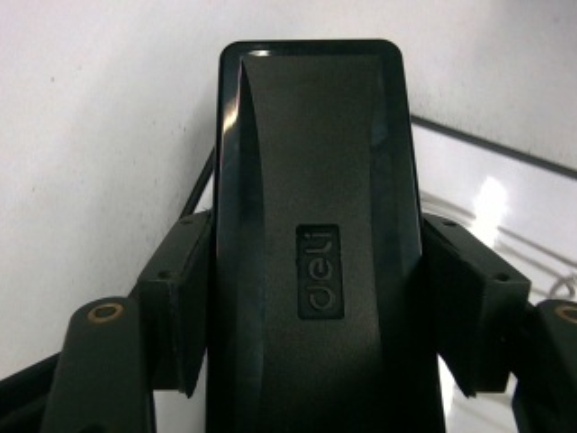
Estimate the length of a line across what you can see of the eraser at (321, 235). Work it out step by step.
Actual span ≈ 4.3 cm
Opposite edges: (214, 237), (418, 235)
Span in the image = √((418 − 214)² + (237 − 235)²) = 204 px
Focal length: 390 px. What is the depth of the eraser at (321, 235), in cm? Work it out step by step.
Depth = focal length × actual span / span in the image = 390 × 4.3 / 204 = 8.2 cm
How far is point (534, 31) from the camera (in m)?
0.145
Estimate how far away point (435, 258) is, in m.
0.079
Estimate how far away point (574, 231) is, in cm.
12.1
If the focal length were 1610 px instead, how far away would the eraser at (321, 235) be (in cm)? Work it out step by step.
Depth = focal length × actual span / span in the image = 1610 × 4.3 / 204 = 33.9 cm
